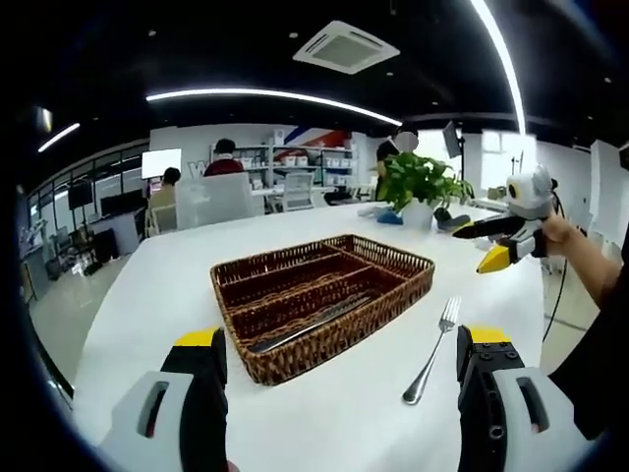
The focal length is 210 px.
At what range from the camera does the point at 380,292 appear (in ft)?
1.131

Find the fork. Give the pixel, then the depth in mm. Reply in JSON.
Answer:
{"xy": [424, 374], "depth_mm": 183}

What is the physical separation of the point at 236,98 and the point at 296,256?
383.8 centimetres

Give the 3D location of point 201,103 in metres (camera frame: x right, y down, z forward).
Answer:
(-2.342, -2.460, 2.499)

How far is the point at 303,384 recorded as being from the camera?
0.591ft

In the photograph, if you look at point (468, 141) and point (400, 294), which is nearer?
point (400, 294)

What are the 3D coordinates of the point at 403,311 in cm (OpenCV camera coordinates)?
(10.8, 10.7, 30.2)

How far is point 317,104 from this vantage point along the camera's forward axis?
3.613 m

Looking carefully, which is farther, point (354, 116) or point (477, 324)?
point (354, 116)

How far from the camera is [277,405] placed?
152 millimetres

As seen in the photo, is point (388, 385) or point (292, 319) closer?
point (388, 385)

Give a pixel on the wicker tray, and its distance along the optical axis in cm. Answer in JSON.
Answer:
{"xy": [393, 258], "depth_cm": 43.5}

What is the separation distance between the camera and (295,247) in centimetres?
44.0

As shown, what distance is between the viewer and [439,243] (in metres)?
0.628

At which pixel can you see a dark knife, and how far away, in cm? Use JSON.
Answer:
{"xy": [310, 323], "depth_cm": 27.4}

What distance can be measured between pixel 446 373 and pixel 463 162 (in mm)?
2279

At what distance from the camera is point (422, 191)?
685mm

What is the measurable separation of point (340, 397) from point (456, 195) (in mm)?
800

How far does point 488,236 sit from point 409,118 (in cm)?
506.9

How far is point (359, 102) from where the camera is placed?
11.544ft
